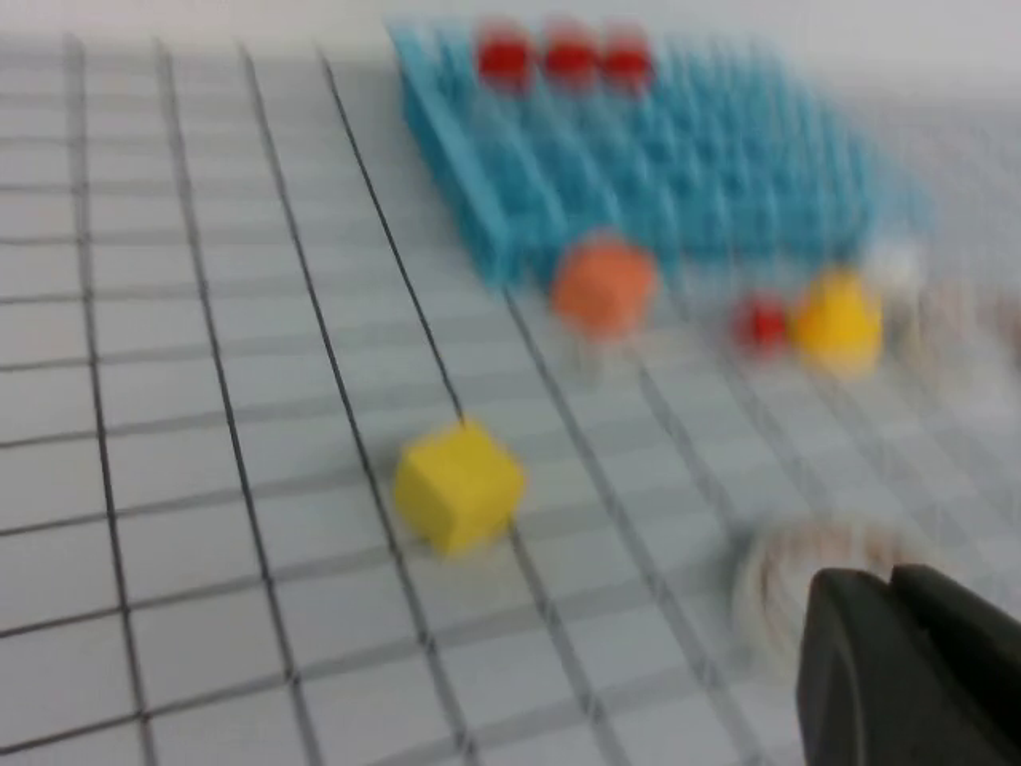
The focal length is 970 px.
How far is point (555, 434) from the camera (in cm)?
42.4
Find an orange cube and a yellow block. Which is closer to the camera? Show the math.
Orange cube: at (603, 286), depth ~ 45.1 cm
Yellow block: at (458, 490), depth ~ 35.5 cm
Compare the depths: 35.5 < 45.1
Closer: yellow block
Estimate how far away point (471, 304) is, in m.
0.476
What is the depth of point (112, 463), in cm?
36.3
